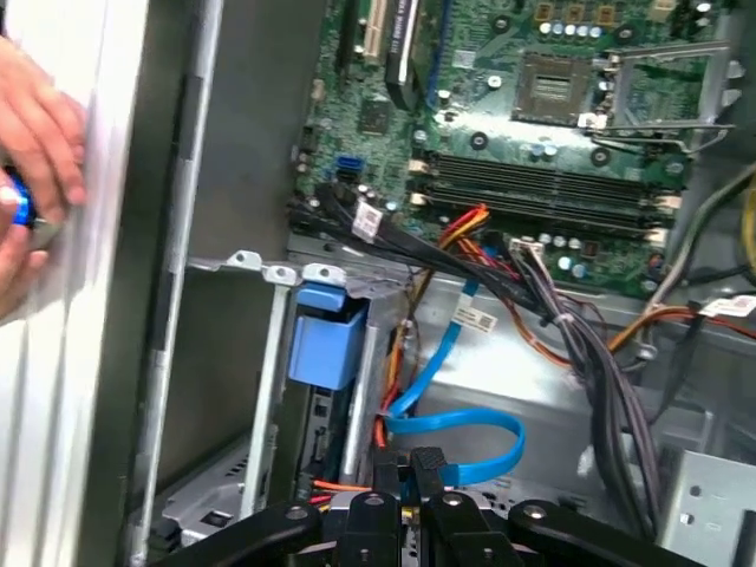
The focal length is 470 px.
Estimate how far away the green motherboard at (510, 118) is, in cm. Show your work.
Actual span: about 24.9 cm
Opposite edges: (314, 79), (694, 155)
Span in pixels = sqrt((694 - 314)^2 + (155 - 79)^2) = 388 px
Distance from the camera = focal length * actual span / span in pixels = 470 * 24.9 / 388 = 30.2 cm
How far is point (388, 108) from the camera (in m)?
0.32
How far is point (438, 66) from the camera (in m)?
0.30
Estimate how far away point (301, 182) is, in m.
0.33
